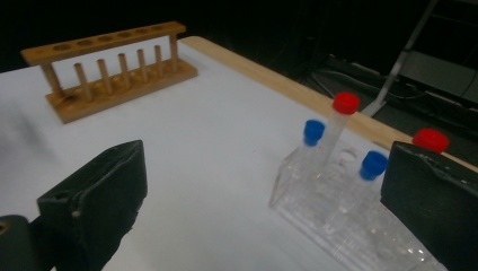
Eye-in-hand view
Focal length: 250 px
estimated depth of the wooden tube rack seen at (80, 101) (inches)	14
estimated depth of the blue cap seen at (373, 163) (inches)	7
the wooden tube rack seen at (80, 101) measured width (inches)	4
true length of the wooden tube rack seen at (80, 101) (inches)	8
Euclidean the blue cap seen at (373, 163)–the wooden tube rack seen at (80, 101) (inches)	15
